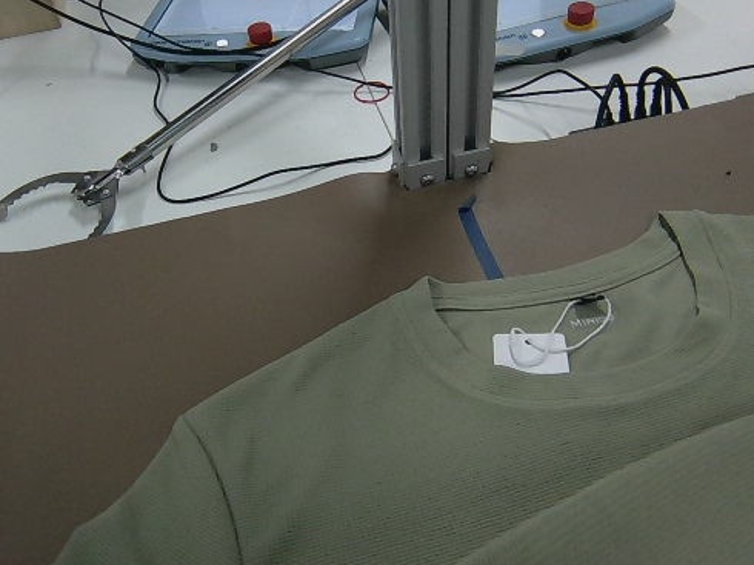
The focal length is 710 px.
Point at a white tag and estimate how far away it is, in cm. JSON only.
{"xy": [510, 348], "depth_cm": 40.8}
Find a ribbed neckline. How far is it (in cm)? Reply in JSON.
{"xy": [677, 233], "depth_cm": 45.4}
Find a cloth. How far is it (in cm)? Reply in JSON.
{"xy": [356, 467], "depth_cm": 36.5}
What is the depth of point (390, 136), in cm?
74.6
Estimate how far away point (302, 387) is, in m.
0.402
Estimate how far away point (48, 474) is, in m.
0.382
